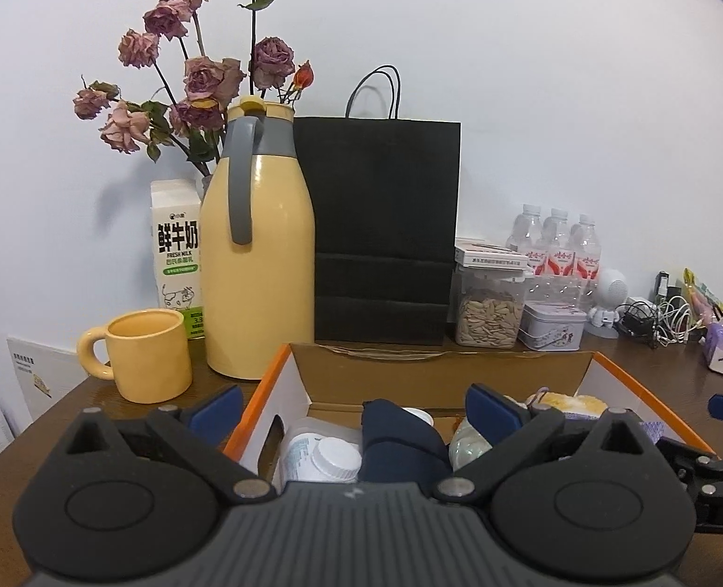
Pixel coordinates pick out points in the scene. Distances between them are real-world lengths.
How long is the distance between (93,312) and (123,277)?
0.14m

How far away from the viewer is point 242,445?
6.99 inches

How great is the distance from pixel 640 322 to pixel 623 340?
0.198ft

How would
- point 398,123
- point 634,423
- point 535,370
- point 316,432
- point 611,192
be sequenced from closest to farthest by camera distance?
1. point 634,423
2. point 316,432
3. point 535,370
4. point 398,123
5. point 611,192

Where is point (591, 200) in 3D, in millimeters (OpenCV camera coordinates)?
(462, -188, 573)

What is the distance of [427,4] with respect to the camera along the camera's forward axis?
1.581 feet

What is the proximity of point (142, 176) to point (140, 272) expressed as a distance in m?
0.20

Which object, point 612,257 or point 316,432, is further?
point 612,257

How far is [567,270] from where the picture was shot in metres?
0.55

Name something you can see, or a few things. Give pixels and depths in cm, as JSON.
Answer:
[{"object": "black paper bag", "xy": [385, 231], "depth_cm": 48.7}, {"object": "yellow mug", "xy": [144, 355], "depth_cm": 29.6}, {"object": "yellow thermos", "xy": [259, 250], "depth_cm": 34.5}, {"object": "dark blue pouch", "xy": [395, 439], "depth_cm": 19.5}, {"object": "orange-rimmed cardboard box", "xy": [282, 367], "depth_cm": 28.4}, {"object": "white pill bottle", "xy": [322, 458], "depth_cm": 18.3}]

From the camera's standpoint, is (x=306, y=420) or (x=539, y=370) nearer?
(x=306, y=420)

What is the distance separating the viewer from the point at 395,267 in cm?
49.4

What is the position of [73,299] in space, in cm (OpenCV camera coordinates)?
(-69.6, 0.9, 63.4)

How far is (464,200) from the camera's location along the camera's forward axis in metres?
0.58

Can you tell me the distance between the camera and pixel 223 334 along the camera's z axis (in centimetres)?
36.8

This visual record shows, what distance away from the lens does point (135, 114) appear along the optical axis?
34.4 centimetres

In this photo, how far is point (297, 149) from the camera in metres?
0.47

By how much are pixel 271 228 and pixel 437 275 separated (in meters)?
0.25
